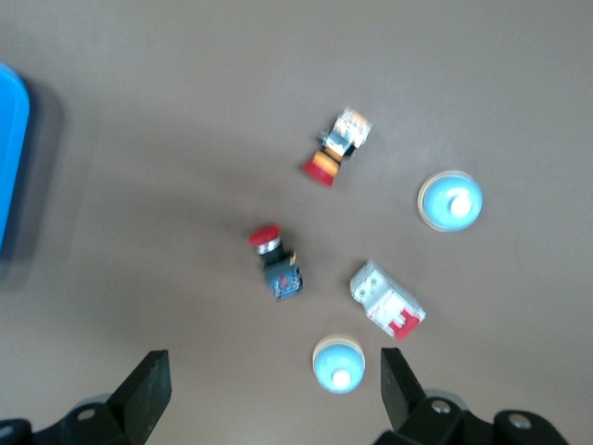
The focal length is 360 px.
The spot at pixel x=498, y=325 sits 42.7 cm from the camera.
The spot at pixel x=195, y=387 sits 46.6 cm from the camera.
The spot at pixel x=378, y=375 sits 44.9 cm from the camera.
